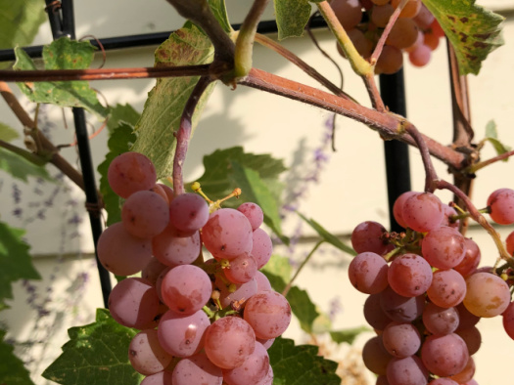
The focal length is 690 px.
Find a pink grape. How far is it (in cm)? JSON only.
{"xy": [122, 250], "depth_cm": 20.5}
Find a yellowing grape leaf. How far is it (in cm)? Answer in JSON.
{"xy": [453, 2], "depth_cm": 26.8}
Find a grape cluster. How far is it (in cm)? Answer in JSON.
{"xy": [197, 327], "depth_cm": 21.3}
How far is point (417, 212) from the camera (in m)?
0.248
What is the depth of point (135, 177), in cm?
20.7
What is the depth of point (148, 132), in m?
0.249
